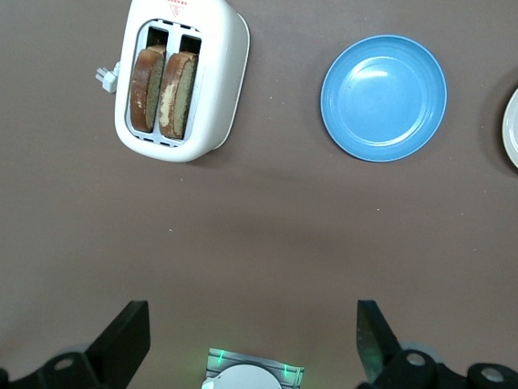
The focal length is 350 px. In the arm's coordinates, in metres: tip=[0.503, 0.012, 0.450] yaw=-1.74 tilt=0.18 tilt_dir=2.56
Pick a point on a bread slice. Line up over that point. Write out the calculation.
Bread slice: at (181, 67)
Spot straight below the gripper: (289, 142)
Error right in the image ~ -0.117 m
Error up in the image ~ 0.120 m
Image right, in the arm's axes = (cos(yaw), sin(yaw)) = (cos(-1.74), sin(-1.74)) = (-0.168, -0.986)
Image up, in the arm's axes = (-sin(yaw), cos(yaw)) = (0.986, -0.168)
Move = error right * image right + error up * image up = -0.117 * (-0.168, -0.986) + 0.120 * (0.986, -0.168) = (0.138, 0.095) m
New position = tip + move = (0.503, 0.012) + (0.138, 0.095) = (0.641, 0.107) m
Distance to move = sqrt(0.138**2 + 0.095**2) = 0.168 m
Lined up to begin with (within 0.02 m)? 0.168 >= 0.02, so no
